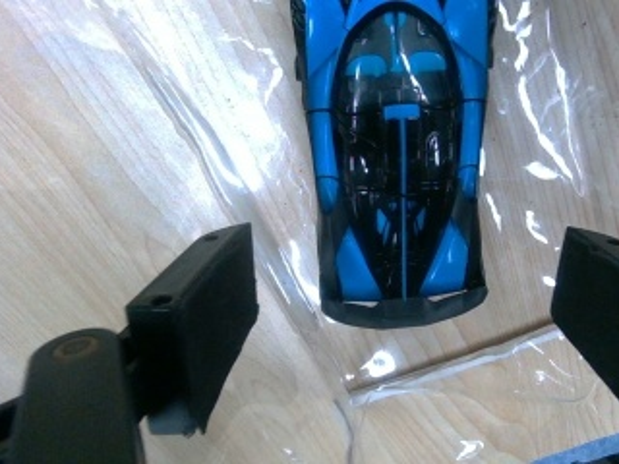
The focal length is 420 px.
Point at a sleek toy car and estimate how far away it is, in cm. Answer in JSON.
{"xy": [393, 62], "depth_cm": 14.1}
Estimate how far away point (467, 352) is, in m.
0.23
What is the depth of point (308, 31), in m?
0.14
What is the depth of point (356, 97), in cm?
14.4
